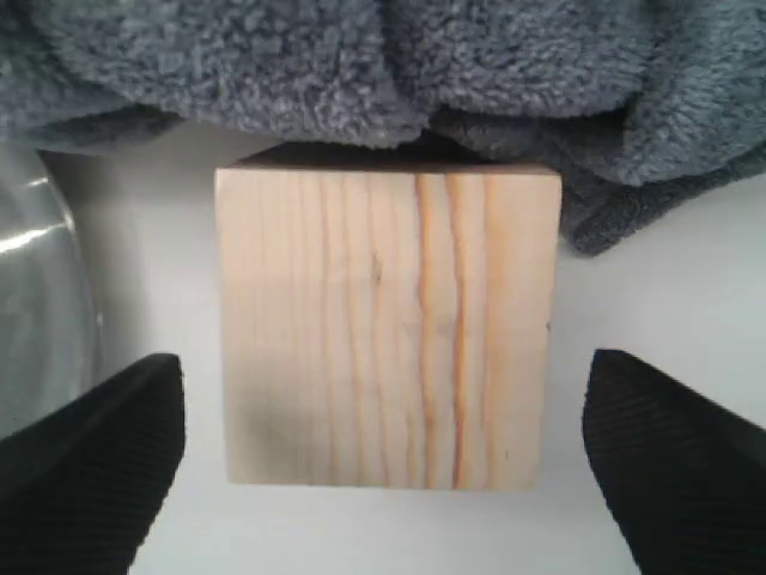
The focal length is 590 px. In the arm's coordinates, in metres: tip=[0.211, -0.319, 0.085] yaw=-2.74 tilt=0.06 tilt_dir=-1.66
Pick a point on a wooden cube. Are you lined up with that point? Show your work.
Wooden cube: at (389, 330)
Going straight down, the gripper lands at: (385, 366)
Offset right in the image ≈ 0.000 m
Offset up in the image ≈ 0.009 m
Image right, in the arm's axes = (cos(yaw), sin(yaw)) = (cos(-2.74), sin(-2.74)) = (-0.920, -0.391)
Image up, in the arm's axes = (-sin(yaw), cos(yaw)) = (0.391, -0.920)
Move = offset right * image right + offset up * image up = 0.000 * (-0.920, -0.391) + 0.009 * (0.391, -0.920) = (0.004, -0.008) m
New position = tip + move = (0.211, -0.319) + (0.004, -0.008) = (0.215, -0.327) m
Length of the move = sqrt(0.004^2 + (-0.008)^2) = 0.009 m
Lined up (within 0.02 m)? 0.009 < 0.02, so yes
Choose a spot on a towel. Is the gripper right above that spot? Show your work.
Towel: at (383, 72)
Going straight down, the gripper lands at: (385, 366)
Offset right in the image ≈ -0.002 m
Offset up in the image ≈ 0.067 m
Image right, in the arm's axes = (cos(yaw), sin(yaw)) = (cos(-2.74), sin(-2.74)) = (-0.920, -0.391)
Image up, in the arm's axes = (-sin(yaw), cos(yaw)) = (0.391, -0.920)
Move = offset right * image right + offset up * image up = -0.002 * (-0.920, -0.391) + 0.067 * (0.391, -0.920) = (0.028, -0.061) m
New position = tip + move = (0.211, -0.319) + (0.028, -0.061) = (0.239, -0.380) m
Length of the move = sqrt(0.028^2 + (-0.061)^2) = 0.067 m
Lined up (within 0.02 m)? 0.067 >= 0.02, so no
